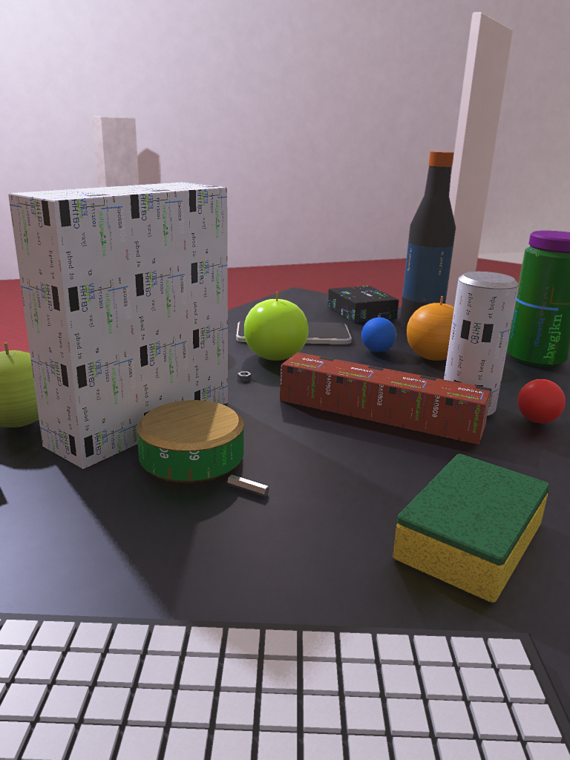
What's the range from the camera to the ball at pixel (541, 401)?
about 0.562 meters

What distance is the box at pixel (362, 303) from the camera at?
about 0.859 meters

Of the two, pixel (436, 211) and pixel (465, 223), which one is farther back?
pixel (465, 223)

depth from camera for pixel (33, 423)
about 0.551 meters

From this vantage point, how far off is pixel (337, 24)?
about 4.041 meters

